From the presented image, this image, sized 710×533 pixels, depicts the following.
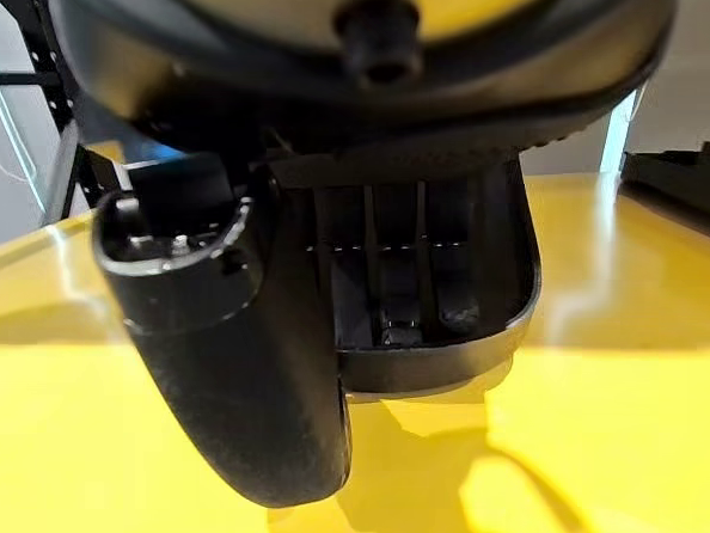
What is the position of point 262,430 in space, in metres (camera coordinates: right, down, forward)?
(-0.016, 0.029, 0.063)

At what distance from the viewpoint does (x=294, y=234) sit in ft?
0.206

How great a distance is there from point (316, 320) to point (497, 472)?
88mm

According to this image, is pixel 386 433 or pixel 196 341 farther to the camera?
pixel 386 433

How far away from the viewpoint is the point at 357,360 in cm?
11.7

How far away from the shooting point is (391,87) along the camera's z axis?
4.8 centimetres

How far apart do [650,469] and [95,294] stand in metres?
0.322

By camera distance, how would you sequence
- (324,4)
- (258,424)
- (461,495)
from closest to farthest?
(324,4) < (258,424) < (461,495)

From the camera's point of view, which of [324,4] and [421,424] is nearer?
[324,4]

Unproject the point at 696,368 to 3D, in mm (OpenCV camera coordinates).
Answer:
(135, 41, 143)

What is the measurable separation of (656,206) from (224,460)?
0.393 m

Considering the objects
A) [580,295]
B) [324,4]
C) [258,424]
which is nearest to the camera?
[324,4]

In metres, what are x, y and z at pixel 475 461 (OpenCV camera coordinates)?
(0.039, 0.064, 0.117)

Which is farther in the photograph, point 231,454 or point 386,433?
point 386,433

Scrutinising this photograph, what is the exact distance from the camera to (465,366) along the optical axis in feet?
0.400

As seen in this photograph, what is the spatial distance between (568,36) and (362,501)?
121 mm

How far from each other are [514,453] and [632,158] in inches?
14.64

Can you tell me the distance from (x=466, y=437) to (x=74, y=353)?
203 mm

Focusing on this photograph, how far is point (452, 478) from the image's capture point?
113 mm

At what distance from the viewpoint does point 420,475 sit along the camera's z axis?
115mm

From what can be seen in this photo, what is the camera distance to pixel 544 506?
103mm

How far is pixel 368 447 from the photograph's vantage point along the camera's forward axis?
0.125 m

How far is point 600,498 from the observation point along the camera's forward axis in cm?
10.3
